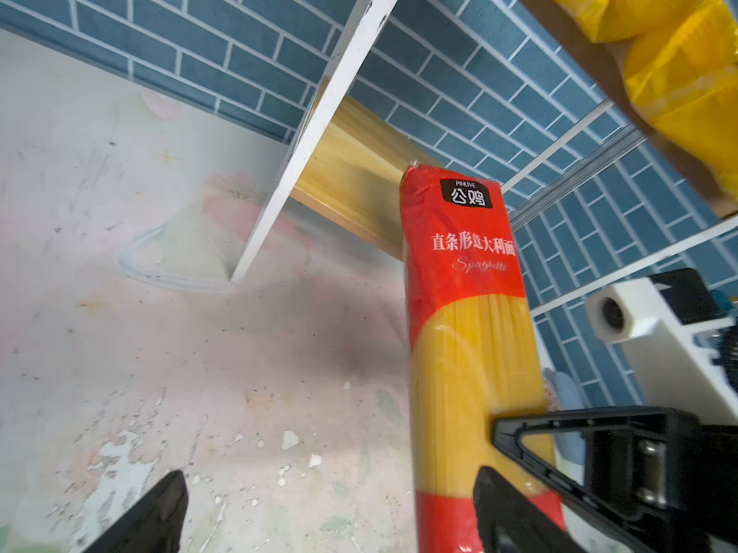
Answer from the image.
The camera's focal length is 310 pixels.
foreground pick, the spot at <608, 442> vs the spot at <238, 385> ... The spot at <608, 442>.
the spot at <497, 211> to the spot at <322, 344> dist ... 24.9 cm.
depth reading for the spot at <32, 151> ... 29.7 cm.
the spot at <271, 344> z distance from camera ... 35.5 cm.
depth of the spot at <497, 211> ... 25.5 cm.
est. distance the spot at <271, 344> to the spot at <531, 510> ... 32.2 cm.
